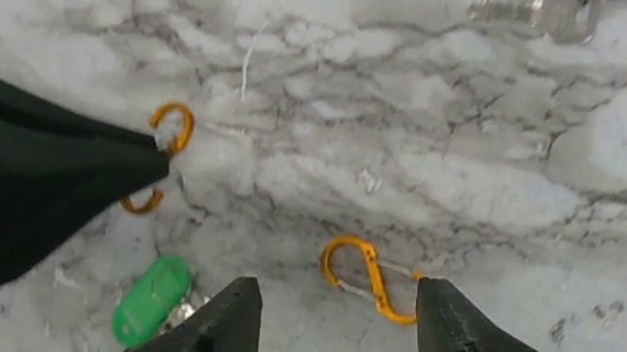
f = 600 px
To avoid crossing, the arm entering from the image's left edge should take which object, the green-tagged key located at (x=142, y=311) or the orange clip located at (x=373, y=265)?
the green-tagged key
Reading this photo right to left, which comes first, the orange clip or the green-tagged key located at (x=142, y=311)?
the orange clip
